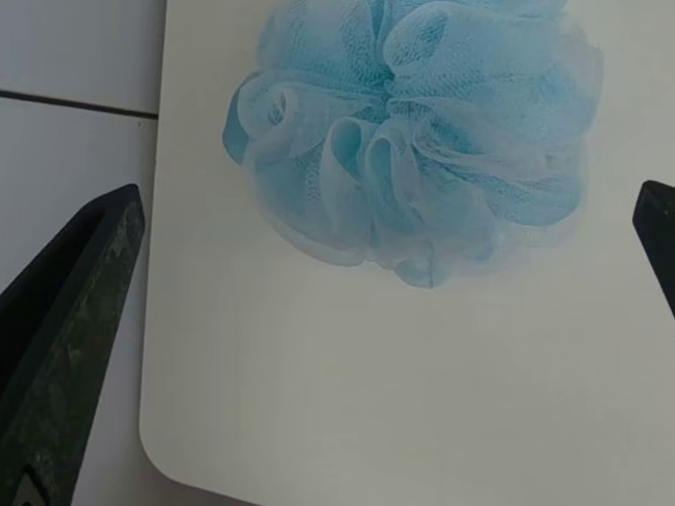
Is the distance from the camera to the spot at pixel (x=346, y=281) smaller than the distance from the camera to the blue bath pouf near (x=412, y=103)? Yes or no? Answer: No.
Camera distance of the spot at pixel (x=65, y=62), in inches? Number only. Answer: 11.9
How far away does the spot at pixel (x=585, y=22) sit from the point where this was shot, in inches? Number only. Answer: 11.3
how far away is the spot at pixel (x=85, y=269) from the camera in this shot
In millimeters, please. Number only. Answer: 98
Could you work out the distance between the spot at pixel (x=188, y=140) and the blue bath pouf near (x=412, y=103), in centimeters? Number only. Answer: 18.4
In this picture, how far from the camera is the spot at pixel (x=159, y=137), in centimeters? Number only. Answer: 36.9
